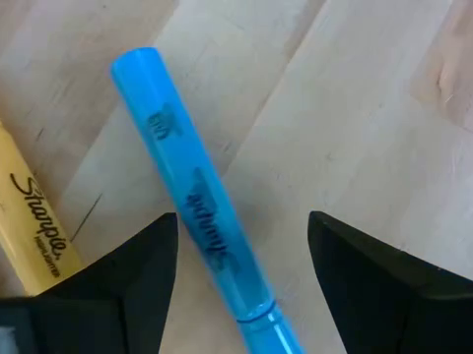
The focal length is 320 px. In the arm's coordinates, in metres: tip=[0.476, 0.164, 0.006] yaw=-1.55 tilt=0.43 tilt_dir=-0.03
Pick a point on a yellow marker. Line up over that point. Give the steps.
Yellow marker: pixel (2, 193)
Spot straight below the gripper: (247, 228)
Offset right in the image ≈ -0.077 m
Offset up in the image ≈ 0.013 m
Image right, in the arm's axes = (cos(yaw), sin(yaw)) = (cos(-1.55), sin(-1.55)) = (0.021, -1.000)
Image up, in the arm's axes = (-sin(yaw), cos(yaw)) = (1.000, 0.021)
Move = offset right * image right + offset up * image up = -0.077 * (0.021, -1.000) + 0.013 * (1.000, 0.021) = (0.011, 0.077) m
Target = tip + move = (0.476, 0.164) + (0.011, 0.077) = (0.487, 0.241) m
Distance to move = sqrt(0.011^2 + 0.077^2) = 0.078 m
Lined up already (within 0.02 m)? 0.078 >= 0.02, so no
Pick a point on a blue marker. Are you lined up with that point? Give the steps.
Blue marker: pixel (192, 208)
Spot straight below the gripper: (247, 228)
Offset right in the image ≈ -0.020 m
Offset up in the image ≈ 0.008 m
Image right, in the arm's axes = (cos(yaw), sin(yaw)) = (cos(-1.55), sin(-1.55)) = (0.021, -1.000)
Image up, in the arm's axes = (-sin(yaw), cos(yaw)) = (1.000, 0.021)
Move = offset right * image right + offset up * image up = -0.020 * (0.021, -1.000) + 0.008 * (1.000, 0.021) = (0.008, 0.020) m
Target = tip + move = (0.476, 0.164) + (0.008, 0.020) = (0.484, 0.184) m
Distance to move = sqrt(0.008^2 + 0.020^2) = 0.022 m
Lined up (within 0.02 m)? 0.022 >= 0.02, so no
